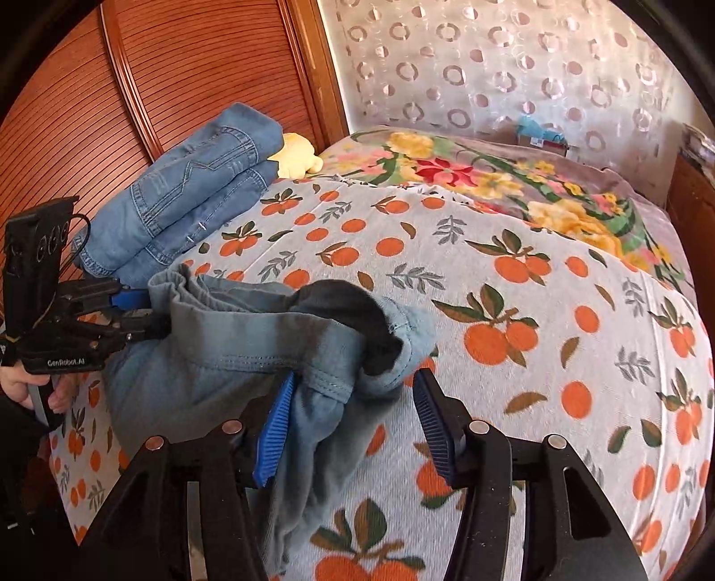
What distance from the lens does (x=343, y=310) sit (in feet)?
0.466

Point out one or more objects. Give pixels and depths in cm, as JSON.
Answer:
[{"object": "bed", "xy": [559, 358], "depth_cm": 12.7}]

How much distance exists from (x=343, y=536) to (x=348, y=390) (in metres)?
0.072

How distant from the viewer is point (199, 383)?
14.1 cm

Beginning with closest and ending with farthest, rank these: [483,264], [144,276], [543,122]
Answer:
[483,264], [144,276], [543,122]

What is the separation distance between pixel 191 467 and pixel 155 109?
0.906 meters

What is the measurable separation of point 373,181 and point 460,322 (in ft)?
2.370

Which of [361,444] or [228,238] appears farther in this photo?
[228,238]

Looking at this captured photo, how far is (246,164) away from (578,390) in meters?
0.350

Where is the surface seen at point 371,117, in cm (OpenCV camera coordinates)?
(12.3, -139.0, 174.7)

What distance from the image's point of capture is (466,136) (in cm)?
148.9

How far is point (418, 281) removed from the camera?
0.601 ft

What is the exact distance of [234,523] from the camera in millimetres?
42

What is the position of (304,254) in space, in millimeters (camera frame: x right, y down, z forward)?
(-40, -42, 224)

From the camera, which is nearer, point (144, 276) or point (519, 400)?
point (519, 400)

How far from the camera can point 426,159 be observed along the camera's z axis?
881 millimetres

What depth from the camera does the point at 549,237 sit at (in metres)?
0.186

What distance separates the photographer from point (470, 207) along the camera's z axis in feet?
0.744
